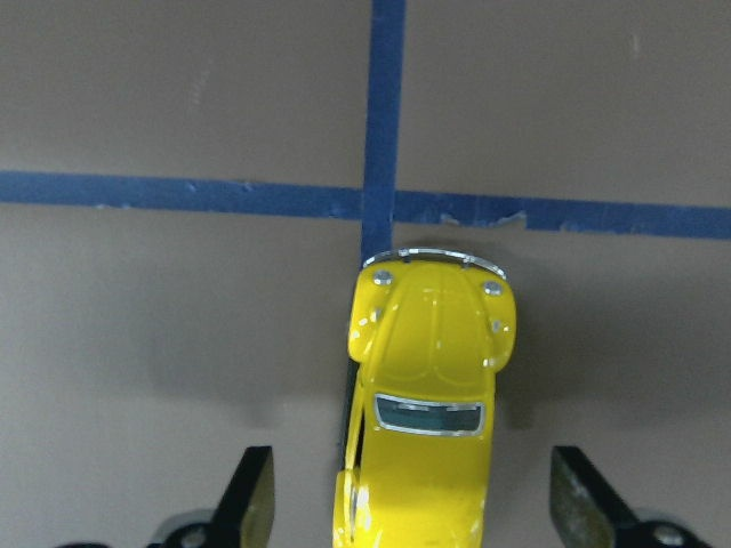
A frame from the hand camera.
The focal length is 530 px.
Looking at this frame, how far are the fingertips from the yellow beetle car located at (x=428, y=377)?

roughly 0.041 metres

